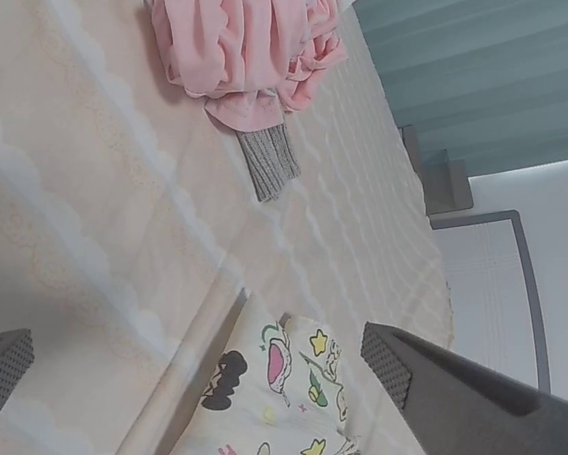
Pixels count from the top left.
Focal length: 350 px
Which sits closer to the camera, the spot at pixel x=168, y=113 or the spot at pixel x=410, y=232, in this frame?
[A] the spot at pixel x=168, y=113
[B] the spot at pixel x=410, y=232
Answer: A
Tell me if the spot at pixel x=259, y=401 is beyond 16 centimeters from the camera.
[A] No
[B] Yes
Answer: B
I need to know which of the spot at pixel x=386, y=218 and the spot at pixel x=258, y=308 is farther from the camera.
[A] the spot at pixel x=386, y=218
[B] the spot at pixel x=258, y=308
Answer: A
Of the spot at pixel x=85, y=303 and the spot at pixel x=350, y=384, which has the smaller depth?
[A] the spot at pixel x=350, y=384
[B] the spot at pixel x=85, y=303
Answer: B
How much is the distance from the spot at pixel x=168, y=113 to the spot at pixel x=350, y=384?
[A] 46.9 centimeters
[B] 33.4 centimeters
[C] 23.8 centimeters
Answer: A
